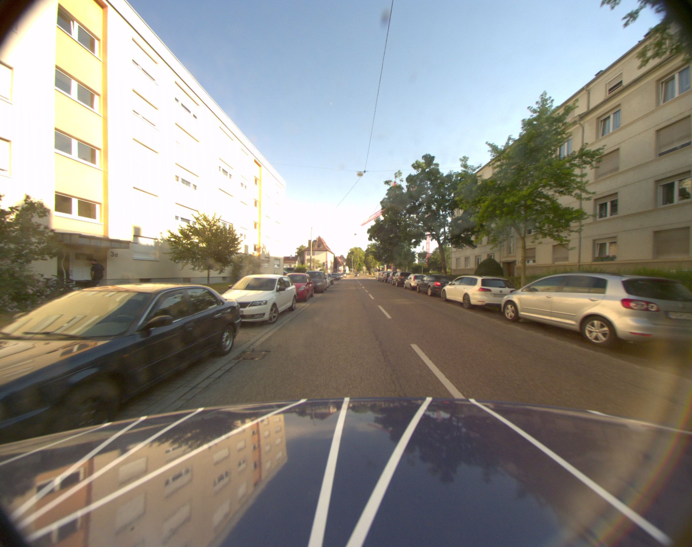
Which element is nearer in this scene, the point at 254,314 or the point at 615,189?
the point at 254,314

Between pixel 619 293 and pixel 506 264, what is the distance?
2756 centimetres

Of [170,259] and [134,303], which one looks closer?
[134,303]

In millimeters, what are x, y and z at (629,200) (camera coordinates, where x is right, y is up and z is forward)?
(18427, 4942, 15857)

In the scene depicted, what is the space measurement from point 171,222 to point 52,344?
644 inches

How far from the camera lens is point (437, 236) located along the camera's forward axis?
98.2 ft

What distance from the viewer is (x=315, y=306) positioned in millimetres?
12031

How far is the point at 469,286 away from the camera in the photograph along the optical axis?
10.3 meters

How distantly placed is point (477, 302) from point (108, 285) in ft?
58.5

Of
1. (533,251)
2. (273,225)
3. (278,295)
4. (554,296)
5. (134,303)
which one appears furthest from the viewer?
(273,225)

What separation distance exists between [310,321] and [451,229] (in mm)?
19887

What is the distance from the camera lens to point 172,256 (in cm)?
1667

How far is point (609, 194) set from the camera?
56.7 feet

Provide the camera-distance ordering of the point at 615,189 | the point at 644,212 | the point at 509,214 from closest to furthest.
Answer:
the point at 509,214 < the point at 644,212 < the point at 615,189

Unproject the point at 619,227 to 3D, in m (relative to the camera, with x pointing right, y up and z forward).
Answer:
(18.43, 3.29, 16.47)

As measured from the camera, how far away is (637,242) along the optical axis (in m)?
15.4

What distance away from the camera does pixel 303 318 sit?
29.6 ft

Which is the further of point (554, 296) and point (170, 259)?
point (170, 259)

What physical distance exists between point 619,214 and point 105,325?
85.3ft

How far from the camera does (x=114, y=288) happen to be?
12917 mm

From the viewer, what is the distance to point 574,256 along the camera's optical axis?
19763mm

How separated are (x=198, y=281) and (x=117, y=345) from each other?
19.1 m

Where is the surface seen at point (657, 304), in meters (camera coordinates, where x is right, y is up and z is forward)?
(5.73, -0.52, 4.48)
